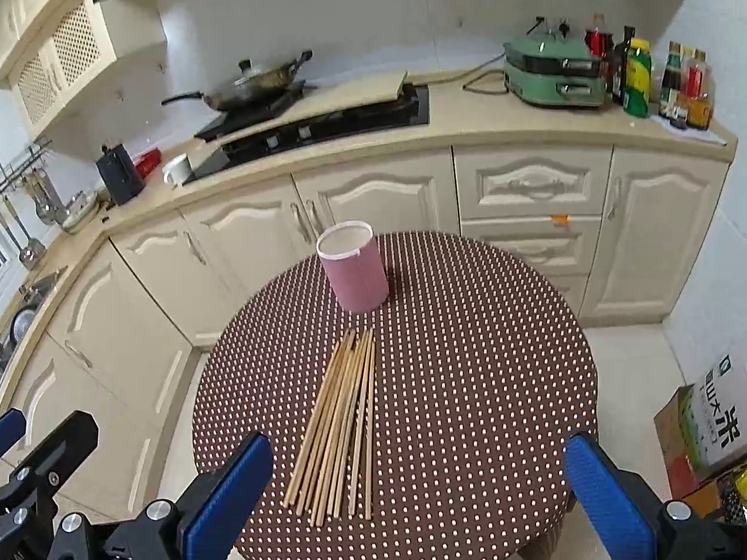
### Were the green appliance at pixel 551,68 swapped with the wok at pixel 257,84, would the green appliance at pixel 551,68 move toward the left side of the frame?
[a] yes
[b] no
a

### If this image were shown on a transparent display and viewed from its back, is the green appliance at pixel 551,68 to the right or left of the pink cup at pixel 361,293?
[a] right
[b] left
b

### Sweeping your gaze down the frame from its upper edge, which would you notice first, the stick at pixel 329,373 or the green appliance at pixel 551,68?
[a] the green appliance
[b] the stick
a

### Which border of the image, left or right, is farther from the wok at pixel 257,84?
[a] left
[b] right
b

